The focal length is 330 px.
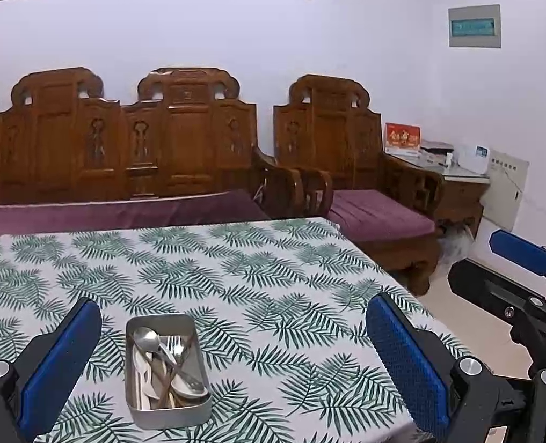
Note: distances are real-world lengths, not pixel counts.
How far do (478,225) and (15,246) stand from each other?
2.374m

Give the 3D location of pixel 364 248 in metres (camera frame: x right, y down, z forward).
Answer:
(0.381, 0.114, 1.338)

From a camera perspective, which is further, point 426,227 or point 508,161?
point 508,161

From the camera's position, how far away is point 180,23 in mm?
1420

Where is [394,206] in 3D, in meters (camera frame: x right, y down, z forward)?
(0.636, -0.071, 1.646)

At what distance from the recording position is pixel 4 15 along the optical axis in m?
1.036

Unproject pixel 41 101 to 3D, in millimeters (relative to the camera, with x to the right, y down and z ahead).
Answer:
(-1154, -604, 1279)

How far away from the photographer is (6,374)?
6.0 cm

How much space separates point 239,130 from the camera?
5.468ft

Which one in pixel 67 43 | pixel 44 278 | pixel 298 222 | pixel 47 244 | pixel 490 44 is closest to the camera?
pixel 44 278

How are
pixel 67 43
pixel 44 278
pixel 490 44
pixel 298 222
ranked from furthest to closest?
pixel 490 44 → pixel 67 43 → pixel 298 222 → pixel 44 278

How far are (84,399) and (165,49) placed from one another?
158.4cm

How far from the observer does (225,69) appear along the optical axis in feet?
5.217

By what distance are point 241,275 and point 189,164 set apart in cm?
96.7

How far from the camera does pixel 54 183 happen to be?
137.7 centimetres

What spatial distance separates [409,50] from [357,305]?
192.0 cm

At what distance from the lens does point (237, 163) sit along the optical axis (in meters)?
1.685

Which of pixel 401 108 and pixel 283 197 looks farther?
pixel 401 108

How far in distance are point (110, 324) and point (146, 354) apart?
0.429 feet

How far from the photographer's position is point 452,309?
61.14 inches

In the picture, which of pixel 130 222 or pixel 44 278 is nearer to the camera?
pixel 44 278

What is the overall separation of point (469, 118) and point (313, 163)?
3.766 feet

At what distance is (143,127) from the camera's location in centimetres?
150.2
